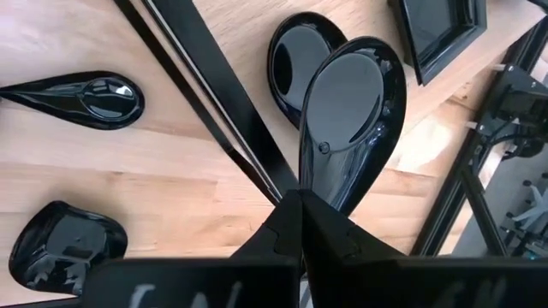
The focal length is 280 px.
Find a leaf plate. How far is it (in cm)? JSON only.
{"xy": [81, 96], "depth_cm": 23.1}
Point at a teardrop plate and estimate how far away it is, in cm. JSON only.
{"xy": [350, 115], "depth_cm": 11.4}
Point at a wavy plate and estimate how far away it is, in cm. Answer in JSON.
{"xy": [69, 251], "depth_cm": 26.2}
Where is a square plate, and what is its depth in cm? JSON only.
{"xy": [438, 30], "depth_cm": 16.6}
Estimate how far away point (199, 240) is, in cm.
34.4
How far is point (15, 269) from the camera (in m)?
0.25
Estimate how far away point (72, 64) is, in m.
0.22
